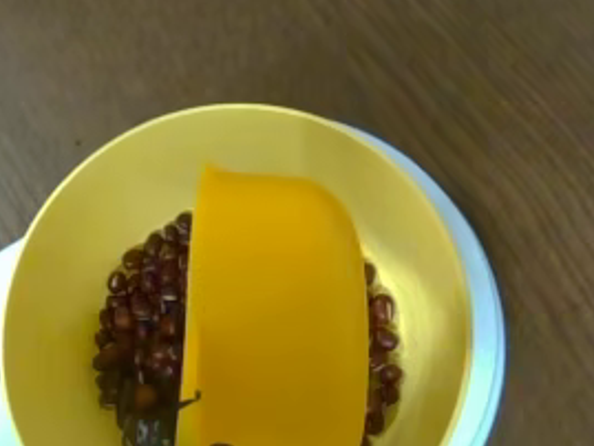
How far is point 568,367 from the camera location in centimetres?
25.5

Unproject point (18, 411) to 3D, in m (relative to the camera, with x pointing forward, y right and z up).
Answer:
(0.177, -0.072, -0.049)

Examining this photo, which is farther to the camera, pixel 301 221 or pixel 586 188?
pixel 586 188

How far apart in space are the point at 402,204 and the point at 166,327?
7.9 centimetres

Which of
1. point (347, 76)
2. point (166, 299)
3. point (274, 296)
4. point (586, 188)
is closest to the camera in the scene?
point (274, 296)

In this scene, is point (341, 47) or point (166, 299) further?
point (341, 47)

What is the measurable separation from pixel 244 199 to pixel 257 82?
178 millimetres

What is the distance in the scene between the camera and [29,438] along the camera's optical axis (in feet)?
0.572

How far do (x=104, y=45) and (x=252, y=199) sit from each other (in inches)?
8.23

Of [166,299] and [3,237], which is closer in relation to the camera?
[166,299]

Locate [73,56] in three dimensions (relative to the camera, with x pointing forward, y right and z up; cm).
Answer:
(30.6, -9.9, 7.4)

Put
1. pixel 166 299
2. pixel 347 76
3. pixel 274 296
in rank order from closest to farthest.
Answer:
pixel 274 296 < pixel 166 299 < pixel 347 76

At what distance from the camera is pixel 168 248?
227 millimetres

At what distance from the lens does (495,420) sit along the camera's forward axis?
250 millimetres

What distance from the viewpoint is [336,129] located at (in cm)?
19.3

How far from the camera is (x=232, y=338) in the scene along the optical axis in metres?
0.113

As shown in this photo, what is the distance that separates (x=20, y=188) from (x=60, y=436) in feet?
0.440

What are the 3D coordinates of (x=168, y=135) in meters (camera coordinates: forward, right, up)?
(0.201, -0.037, 0.025)

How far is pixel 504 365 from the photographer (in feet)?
0.839

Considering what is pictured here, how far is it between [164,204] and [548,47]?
0.168m

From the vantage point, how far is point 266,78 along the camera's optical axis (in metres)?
0.297

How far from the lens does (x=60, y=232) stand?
19.7cm

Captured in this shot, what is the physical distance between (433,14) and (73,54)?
15.4 centimetres
